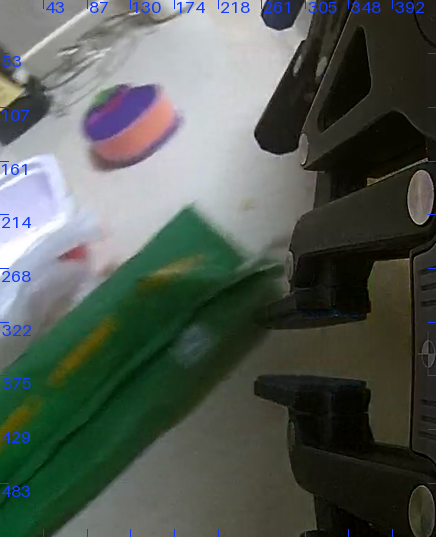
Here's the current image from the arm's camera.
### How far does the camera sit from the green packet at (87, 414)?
approximately 24.4 cm

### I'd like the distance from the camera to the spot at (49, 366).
approximately 25.2 cm

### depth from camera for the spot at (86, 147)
approximately 49.9 cm

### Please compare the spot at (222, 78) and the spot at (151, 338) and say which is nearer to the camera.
the spot at (151, 338)

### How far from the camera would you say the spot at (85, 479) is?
approximately 22.5 cm

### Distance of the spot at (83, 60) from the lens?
approximately 62.4 cm

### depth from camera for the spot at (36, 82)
approximately 63.5 cm

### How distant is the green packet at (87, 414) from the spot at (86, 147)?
approximately 32.3 cm

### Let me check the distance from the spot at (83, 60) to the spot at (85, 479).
approximately 54.8 cm

